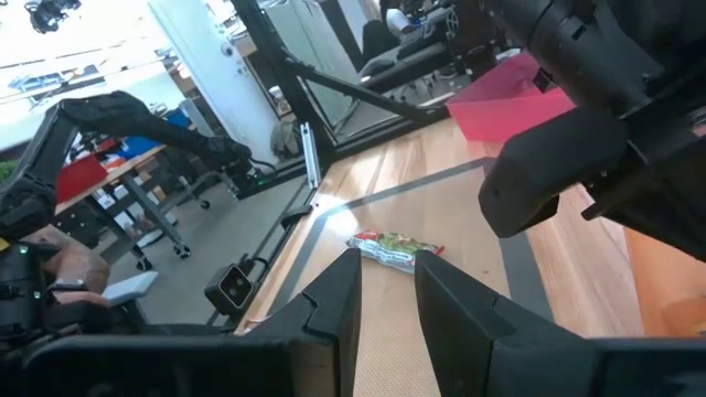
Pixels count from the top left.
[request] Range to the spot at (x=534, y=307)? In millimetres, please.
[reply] 269
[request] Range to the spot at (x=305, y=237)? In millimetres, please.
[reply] 563
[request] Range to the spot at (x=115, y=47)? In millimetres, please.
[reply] 3413
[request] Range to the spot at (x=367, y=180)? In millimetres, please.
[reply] 640
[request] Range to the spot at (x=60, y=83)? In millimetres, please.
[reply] 3207
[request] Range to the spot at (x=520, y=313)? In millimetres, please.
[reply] 66
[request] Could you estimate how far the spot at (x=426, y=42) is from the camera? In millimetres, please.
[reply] 1265
